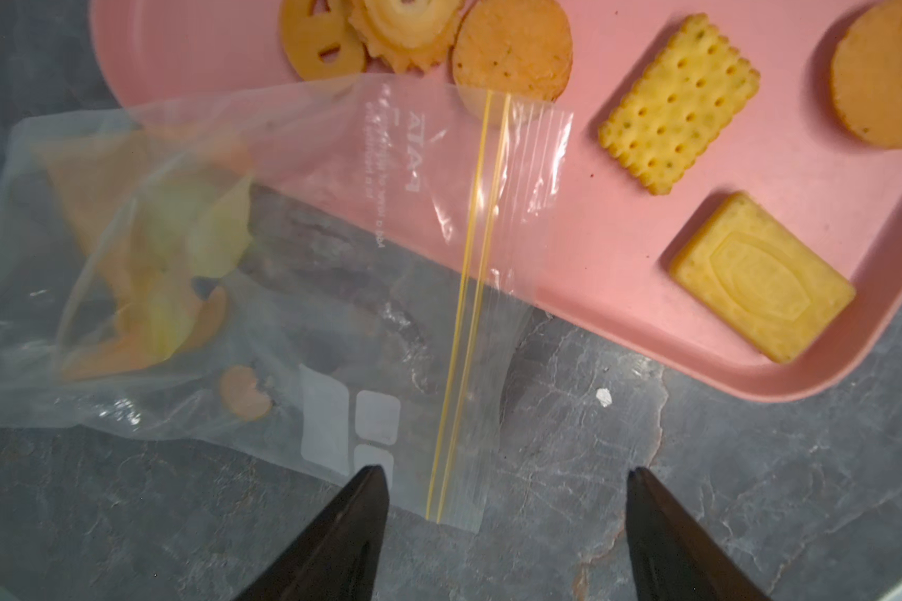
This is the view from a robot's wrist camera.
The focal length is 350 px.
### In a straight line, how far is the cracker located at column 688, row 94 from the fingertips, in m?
0.128 m

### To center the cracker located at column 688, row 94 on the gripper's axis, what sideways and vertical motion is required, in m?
0.062 m to the right and 0.089 m up

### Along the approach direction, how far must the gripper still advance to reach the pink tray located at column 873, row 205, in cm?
6.1 cm

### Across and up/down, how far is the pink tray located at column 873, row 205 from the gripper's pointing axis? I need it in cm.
13.2 cm to the right and 5.6 cm up

